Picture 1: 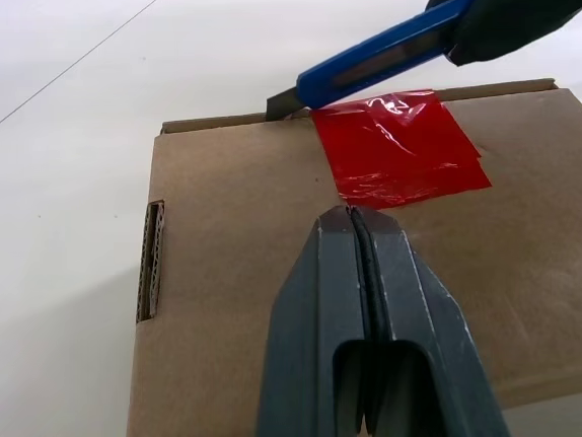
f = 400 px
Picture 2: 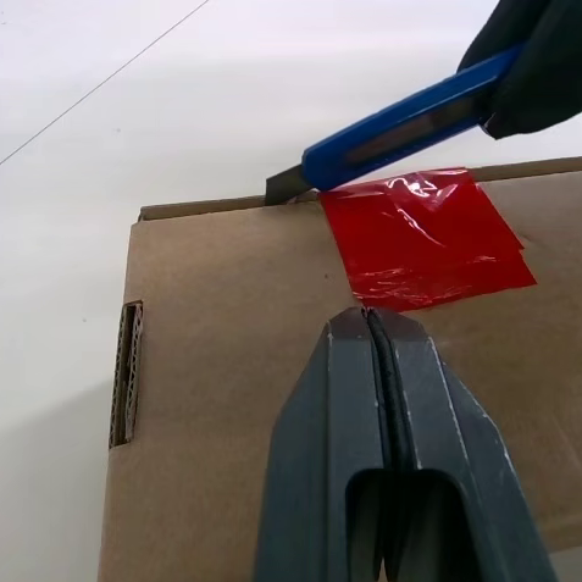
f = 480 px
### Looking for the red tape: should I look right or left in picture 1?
Right.

